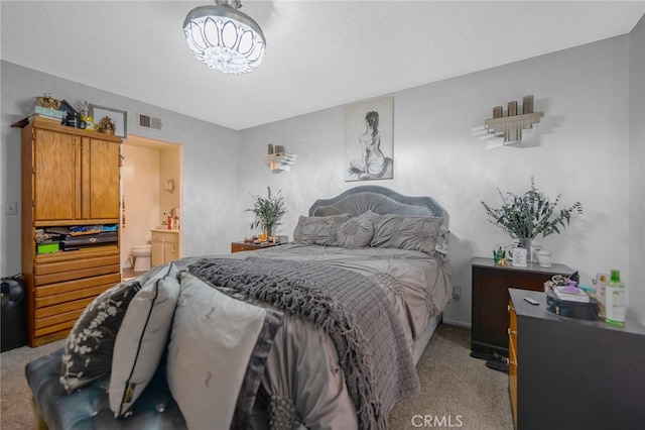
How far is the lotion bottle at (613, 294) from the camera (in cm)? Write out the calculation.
Edges: (615, 269), (615, 325)
True size ~ 24.0 cm
Apparent size = 325 - 269 = 56 px
Focal length ~ 280 px
Distance from the camera = focal length * true size / apparent size = 280 * 24.0 / 56 = 120.0 cm
